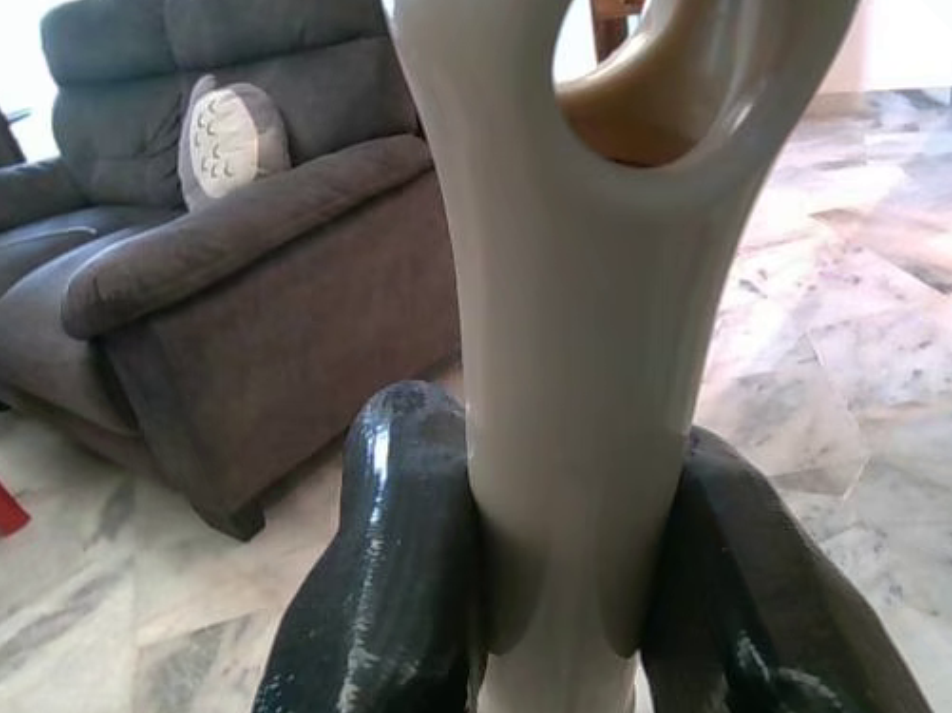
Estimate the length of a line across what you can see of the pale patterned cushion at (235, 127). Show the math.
Physical span ≈ 21.4 cm
Opposite edges: (179, 152), (278, 109)
Span in pixels = √((278 − 179)² + (152 − 109)²) = 108 px
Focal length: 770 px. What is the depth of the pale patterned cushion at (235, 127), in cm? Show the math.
Distance from the camera = focal length × physical span ÷ span in pixels = 770 × 21.4 ÷ 108 = 152.6 cm
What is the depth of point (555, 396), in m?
0.063
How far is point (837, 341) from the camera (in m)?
1.526
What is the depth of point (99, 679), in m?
1.139
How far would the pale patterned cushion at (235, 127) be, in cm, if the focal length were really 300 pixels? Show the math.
Distance from the camera = focal length × physical span ÷ span in pixels = 300 × 21.4 ÷ 108 = 59.4 cm
